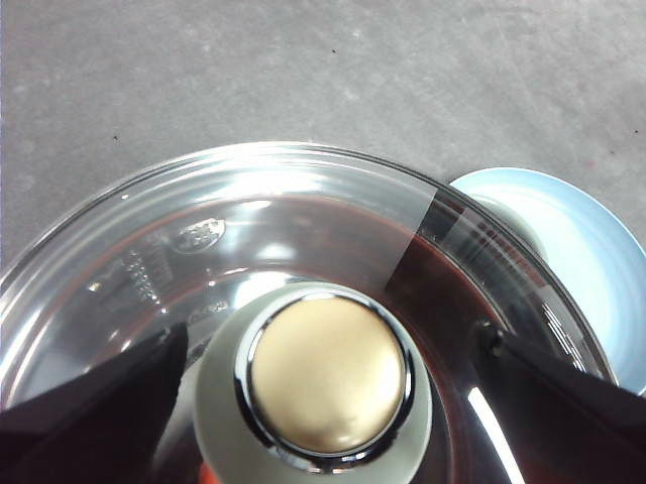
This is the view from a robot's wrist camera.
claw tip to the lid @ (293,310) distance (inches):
0.7
